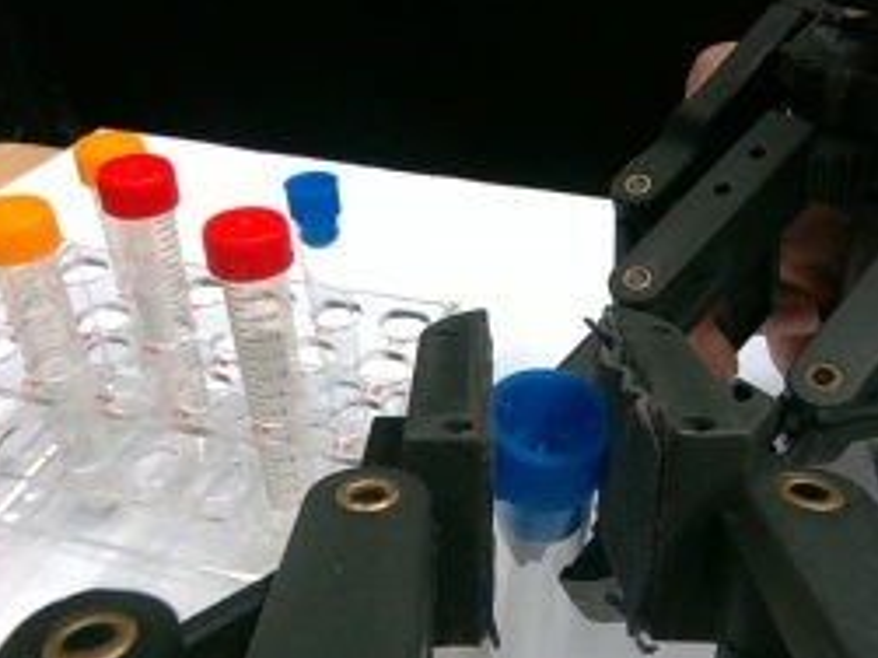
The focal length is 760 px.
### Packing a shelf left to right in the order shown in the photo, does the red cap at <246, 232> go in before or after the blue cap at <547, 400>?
before

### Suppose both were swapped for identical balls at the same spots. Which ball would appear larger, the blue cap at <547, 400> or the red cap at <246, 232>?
the blue cap

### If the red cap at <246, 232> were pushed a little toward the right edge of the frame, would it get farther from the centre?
no

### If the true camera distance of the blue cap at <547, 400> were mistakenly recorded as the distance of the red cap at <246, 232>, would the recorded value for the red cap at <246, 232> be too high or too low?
too low

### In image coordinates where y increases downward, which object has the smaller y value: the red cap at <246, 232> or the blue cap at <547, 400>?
the red cap

